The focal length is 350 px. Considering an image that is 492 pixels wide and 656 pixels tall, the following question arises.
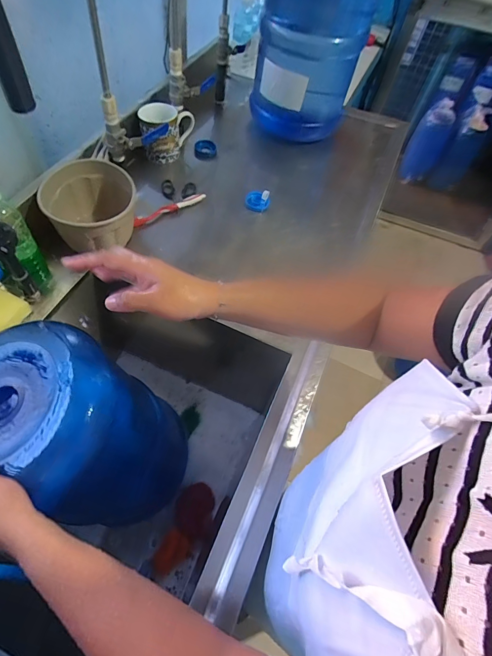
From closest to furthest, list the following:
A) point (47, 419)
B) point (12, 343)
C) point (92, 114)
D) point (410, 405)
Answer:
point (410, 405) → point (47, 419) → point (12, 343) → point (92, 114)

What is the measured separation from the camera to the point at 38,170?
711 millimetres

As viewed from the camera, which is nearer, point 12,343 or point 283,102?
point 12,343

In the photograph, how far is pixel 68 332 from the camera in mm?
456

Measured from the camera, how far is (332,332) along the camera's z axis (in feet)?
1.39

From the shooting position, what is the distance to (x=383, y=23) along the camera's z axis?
1532mm

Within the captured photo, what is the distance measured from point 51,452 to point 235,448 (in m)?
0.54

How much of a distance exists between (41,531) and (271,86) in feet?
3.22

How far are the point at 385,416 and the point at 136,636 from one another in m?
0.28

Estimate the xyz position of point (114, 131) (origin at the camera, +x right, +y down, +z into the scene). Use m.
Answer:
(-0.247, -0.362, 0.645)

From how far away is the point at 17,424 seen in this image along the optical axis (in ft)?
1.26

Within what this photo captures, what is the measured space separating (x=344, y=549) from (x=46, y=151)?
84.8cm

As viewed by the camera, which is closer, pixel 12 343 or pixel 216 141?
pixel 12 343

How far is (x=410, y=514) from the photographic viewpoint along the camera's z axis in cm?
24.1

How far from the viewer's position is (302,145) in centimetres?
95.8

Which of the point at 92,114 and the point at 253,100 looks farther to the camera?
the point at 253,100

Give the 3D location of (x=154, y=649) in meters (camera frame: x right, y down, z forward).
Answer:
(-0.075, 0.261, 0.262)

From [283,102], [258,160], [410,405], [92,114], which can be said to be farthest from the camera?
[258,160]

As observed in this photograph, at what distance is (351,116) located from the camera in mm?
1108

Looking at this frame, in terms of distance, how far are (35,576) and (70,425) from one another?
0.479 feet

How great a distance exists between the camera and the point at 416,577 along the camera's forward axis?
189 millimetres

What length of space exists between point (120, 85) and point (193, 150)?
21.6cm

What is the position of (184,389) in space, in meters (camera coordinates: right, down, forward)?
(-0.167, 0.169, 0.915)
